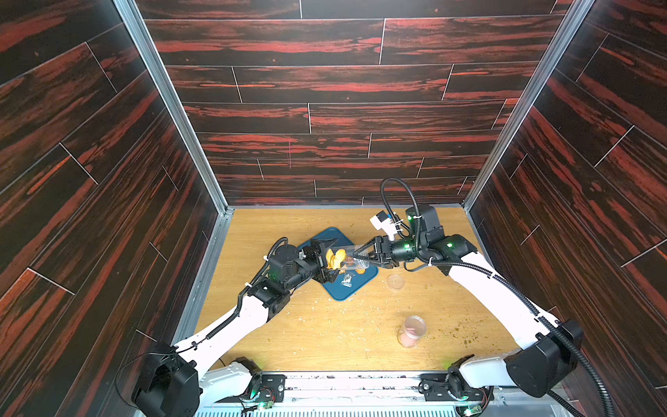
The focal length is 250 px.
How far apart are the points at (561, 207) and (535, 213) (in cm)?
9.8
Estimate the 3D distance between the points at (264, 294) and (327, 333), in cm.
36.5
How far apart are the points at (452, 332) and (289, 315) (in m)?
0.559
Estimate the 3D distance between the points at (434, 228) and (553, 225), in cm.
47.0
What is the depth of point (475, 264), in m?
0.504
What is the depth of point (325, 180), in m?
1.132
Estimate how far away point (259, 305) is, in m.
0.553
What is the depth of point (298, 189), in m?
1.177
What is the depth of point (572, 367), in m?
0.434
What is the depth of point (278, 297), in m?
0.584
